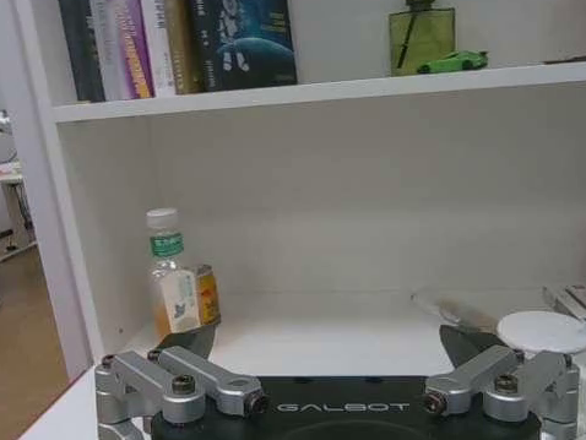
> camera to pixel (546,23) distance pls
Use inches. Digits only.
25.8
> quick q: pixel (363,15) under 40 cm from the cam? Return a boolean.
false
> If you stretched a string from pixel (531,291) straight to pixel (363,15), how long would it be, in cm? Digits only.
49.1
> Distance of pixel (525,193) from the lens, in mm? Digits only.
718
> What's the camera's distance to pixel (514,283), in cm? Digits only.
75.5
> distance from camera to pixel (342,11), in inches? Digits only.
27.3
